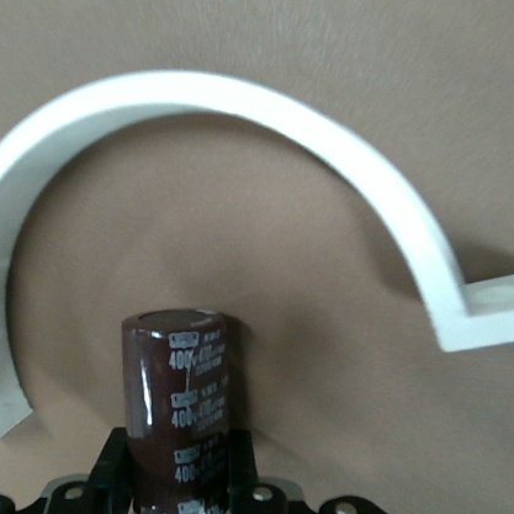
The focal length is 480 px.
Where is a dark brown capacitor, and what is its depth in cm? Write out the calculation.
Location: (178, 417)
Edge pixels: (126, 424), (229, 421)
Size in pixels = √((229 − 126)² + (424 − 421)²) = 103 px
Physical size ≈ 3.0 cm
Distance from the camera = focal length × physical size / size in pixels = 480 × 3.0 / 103 = 14.0 cm
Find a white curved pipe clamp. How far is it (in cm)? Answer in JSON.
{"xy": [169, 102], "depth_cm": 11.8}
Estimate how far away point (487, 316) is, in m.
0.10
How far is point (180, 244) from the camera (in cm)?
14.9
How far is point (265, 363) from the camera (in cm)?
15.1
